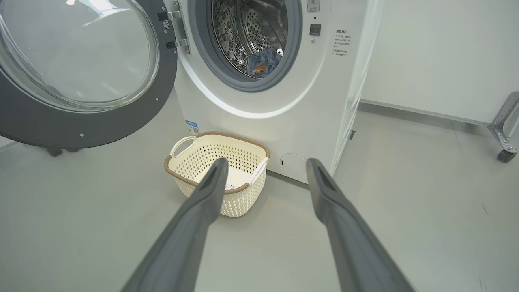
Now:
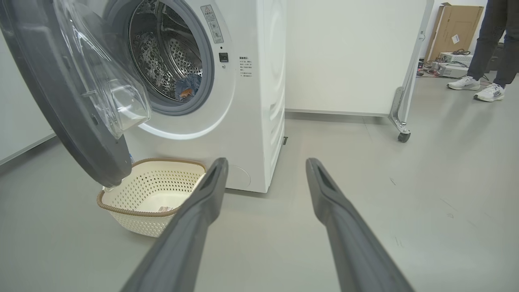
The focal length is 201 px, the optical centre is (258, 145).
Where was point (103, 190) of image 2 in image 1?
[170, 155]
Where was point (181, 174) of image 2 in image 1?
[243, 154]
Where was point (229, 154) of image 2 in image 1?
[295, 141]
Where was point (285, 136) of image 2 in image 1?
[353, 130]
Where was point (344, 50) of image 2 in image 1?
[449, 36]
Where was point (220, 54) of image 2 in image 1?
[312, 26]
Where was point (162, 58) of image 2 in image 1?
[237, 29]
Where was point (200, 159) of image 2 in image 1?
[264, 141]
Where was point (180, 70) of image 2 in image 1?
[252, 44]
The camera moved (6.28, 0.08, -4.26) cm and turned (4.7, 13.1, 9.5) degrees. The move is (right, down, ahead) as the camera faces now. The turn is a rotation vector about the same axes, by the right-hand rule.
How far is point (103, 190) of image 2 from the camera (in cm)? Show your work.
Same point in image 1: (170, 155)
Lens distortion: small
With the camera's turn undone = (170, 155) rotated by (-4.7, -13.1, -9.5) degrees = (112, 195)
Disparity in x = 112 − 103 = 9 px, too small to triangulate
Estimated depth ≈ 54.3 cm
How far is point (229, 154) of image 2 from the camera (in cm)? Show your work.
Same point in image 1: (295, 141)
Lens distortion: small
With the camera's turn undone = (295, 141) rotated by (-4.7, -13.1, -9.5) degrees = (249, 155)
Disparity in x = 249 − 229 = 20 px
Pixels from centre = 249 − 258 = -9 px
Depth = (focal length × move right − pixels from centre × move ahead) ÷ disparity = (201 × 6.28 − (-9) × (-4.26)) ÷ 20 = (1262.28 − 38.34) ÷ 20 = 1223.94 ÷ 20 = 61.2 cm
